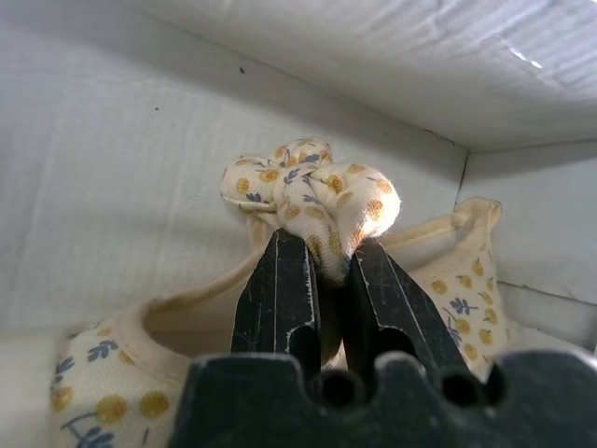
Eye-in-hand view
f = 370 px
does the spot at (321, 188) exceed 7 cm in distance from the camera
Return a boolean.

True

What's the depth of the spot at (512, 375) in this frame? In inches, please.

I'd say 2.2 in.

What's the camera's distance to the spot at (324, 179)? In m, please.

Somewhere near 0.108 m.

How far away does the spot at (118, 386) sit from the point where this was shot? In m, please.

Depth: 0.080 m.

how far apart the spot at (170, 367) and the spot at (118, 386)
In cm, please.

Roughly 1.1 cm in a straight line.

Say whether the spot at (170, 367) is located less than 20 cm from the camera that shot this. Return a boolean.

True

